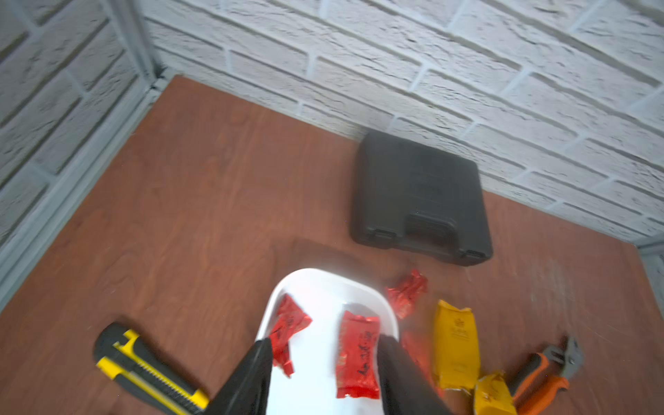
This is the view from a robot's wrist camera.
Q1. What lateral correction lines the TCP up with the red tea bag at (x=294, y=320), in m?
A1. 0.044 m left.

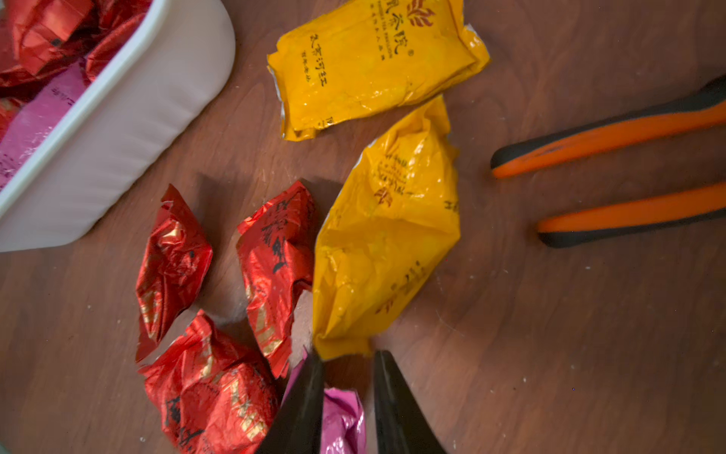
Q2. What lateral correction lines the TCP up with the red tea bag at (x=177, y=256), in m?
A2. 0.107 m left.

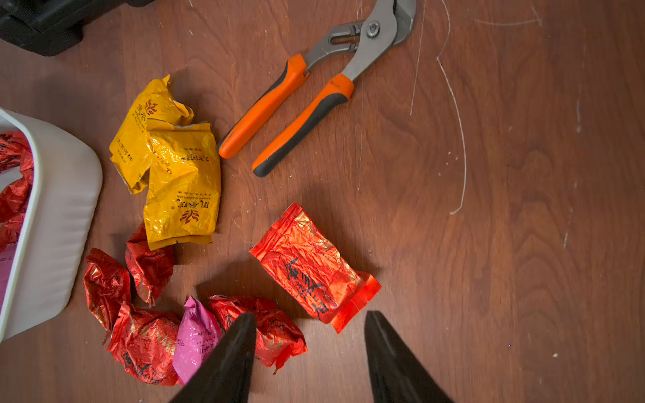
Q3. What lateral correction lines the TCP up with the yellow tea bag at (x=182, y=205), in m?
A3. 0.112 m left.

